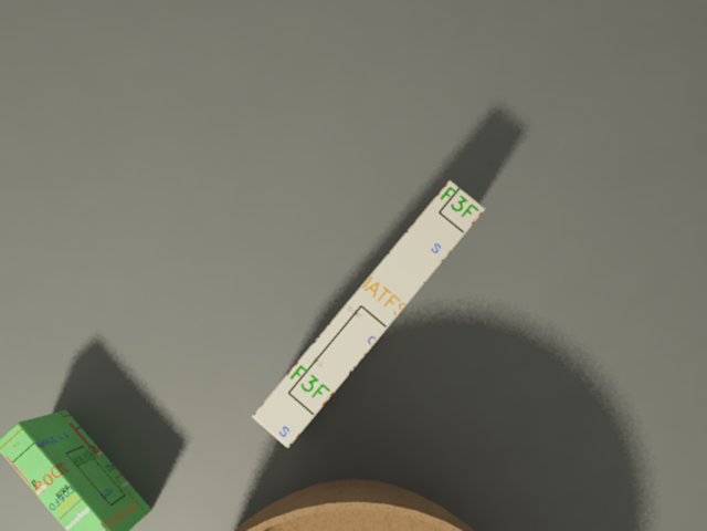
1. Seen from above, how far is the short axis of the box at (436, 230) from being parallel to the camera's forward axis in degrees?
50
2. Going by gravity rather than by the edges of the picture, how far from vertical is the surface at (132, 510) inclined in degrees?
0
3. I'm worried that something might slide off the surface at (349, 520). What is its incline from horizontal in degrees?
0
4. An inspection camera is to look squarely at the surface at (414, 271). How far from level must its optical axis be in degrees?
90
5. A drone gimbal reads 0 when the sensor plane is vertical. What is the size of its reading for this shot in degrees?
83
